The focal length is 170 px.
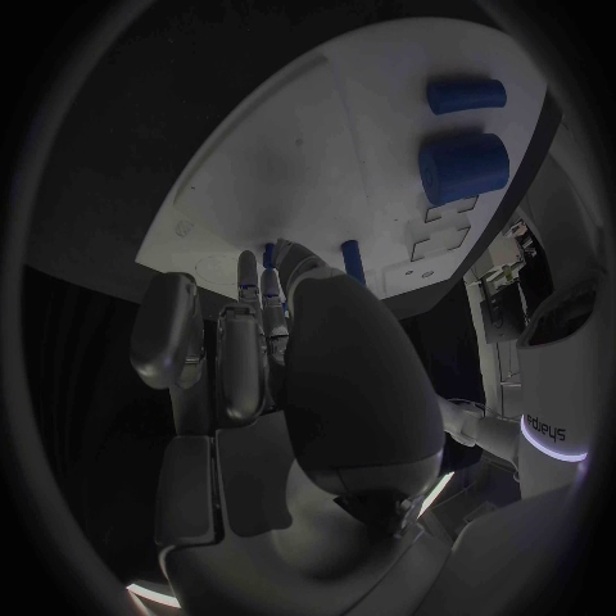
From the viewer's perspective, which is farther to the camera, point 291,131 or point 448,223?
point 448,223

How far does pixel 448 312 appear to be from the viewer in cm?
118.6

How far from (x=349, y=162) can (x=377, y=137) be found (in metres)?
0.03

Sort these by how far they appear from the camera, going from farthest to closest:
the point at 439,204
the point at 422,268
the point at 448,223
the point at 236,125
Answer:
the point at 422,268 → the point at 448,223 → the point at 439,204 → the point at 236,125

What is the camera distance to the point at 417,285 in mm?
305

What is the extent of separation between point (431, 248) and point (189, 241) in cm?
25.2

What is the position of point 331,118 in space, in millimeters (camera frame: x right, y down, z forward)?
(13, -70, 62)

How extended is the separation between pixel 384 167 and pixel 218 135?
0.11 metres

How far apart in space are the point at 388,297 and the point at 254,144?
1.201 ft

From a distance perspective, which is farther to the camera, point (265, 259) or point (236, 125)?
point (265, 259)

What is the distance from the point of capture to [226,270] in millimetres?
183

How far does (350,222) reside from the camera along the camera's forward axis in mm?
126

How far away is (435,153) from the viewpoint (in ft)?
0.23

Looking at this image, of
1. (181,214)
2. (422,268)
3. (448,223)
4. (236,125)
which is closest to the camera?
(236,125)

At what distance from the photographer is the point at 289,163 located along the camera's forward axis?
0.263ft

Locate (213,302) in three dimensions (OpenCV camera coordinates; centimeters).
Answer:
(-15.4, -0.6, 27.0)

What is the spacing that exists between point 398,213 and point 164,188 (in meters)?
0.20

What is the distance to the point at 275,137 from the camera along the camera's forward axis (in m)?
0.07

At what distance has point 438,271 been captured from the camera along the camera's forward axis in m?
0.24

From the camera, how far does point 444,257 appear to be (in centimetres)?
20.0

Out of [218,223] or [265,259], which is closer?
[218,223]

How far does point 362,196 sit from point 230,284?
0.18 metres

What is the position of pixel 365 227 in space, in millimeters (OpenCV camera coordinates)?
(52, -53, 134)
